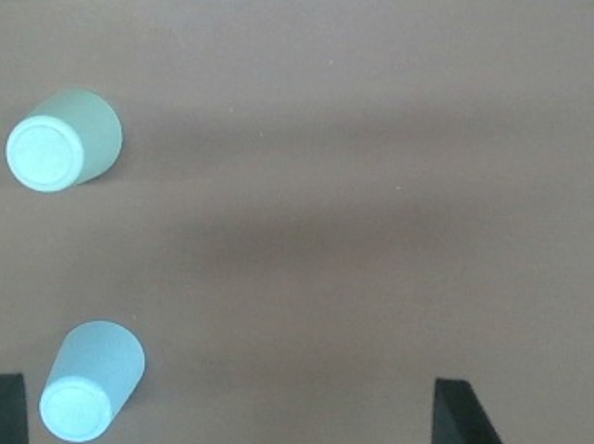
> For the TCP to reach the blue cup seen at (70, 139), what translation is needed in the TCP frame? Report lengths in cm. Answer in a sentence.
Getting the fingertips onto the blue cup seen at (70, 139) requires moving 13.9 cm left, 2.4 cm up and 33.8 cm forward.
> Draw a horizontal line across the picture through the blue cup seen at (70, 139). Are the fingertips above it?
No.
